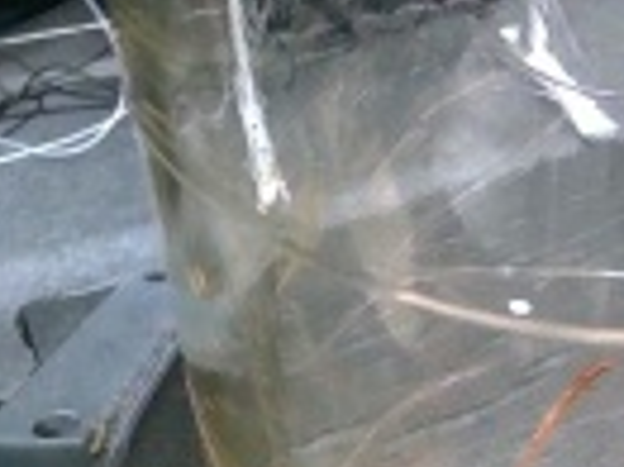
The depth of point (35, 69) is 2.1 m.
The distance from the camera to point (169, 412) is 0.1 m.
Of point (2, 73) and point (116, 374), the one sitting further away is point (2, 73).
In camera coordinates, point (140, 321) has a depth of 0.1 m.
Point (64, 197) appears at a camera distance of 1.8 m.
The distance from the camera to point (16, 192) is 1.8 m.
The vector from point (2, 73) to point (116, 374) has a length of 2.1 m.
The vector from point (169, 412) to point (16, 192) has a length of 1.8 m.
